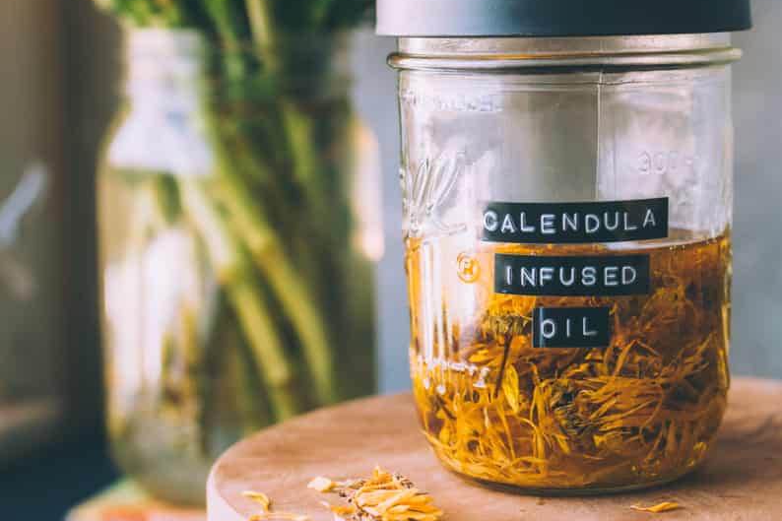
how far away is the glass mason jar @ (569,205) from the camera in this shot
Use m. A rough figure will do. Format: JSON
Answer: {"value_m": 0.56}
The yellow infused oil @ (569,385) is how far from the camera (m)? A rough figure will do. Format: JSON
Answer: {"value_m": 0.56}
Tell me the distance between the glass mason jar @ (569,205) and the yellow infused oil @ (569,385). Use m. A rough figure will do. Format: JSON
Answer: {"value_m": 0.04}
